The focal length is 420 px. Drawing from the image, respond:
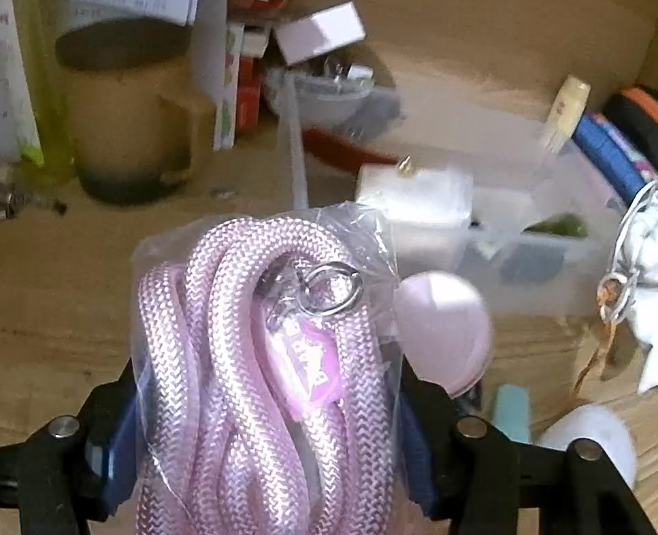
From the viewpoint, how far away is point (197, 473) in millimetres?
87

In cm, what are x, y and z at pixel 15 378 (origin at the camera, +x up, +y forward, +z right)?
(-6.1, 16.5, -15.8)

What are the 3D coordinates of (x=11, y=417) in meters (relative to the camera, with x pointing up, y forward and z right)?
(-0.078, 0.151, -0.151)

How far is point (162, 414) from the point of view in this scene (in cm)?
8.8

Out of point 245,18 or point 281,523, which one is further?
point 245,18

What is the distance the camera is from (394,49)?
0.394 m

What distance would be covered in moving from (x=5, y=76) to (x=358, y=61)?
13.08 inches

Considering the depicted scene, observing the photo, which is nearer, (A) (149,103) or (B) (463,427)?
(B) (463,427)

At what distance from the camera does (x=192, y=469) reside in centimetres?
8.6

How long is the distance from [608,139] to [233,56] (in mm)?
418

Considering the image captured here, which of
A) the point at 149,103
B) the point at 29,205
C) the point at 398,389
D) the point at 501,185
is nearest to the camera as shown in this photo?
the point at 398,389

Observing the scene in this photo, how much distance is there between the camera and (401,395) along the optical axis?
9.8cm

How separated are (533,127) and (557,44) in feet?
0.609

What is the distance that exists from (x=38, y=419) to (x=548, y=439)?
255 mm

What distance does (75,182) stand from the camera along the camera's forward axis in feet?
0.883

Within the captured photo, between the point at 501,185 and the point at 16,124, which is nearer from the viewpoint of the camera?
the point at 16,124

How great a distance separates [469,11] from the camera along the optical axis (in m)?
0.369

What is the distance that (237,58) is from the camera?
0.279m

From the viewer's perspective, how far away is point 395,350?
0.109m

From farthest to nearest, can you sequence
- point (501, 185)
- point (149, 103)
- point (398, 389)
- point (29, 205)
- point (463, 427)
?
point (501, 185) > point (29, 205) > point (149, 103) > point (398, 389) > point (463, 427)

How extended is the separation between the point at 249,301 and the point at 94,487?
61 mm

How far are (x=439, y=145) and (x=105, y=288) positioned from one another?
27.7 centimetres

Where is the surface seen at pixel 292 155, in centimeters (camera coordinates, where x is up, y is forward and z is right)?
(5.6, 20.5, -1.8)
